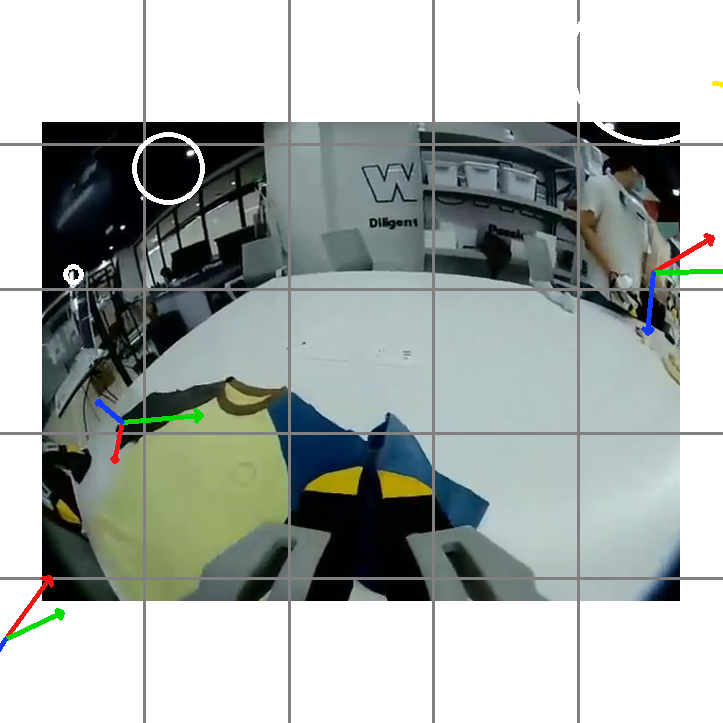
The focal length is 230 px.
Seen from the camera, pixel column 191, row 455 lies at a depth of 232 mm.
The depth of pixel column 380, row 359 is 379 mm.
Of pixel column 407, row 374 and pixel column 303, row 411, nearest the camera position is pixel column 303, row 411.
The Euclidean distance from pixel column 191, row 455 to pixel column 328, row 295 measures 573 mm.
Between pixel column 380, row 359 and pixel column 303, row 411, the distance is 153 mm.
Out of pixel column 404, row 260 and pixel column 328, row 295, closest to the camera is pixel column 328, row 295.
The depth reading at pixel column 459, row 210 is 1843 mm.
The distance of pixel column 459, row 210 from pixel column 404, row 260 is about 856 mm.
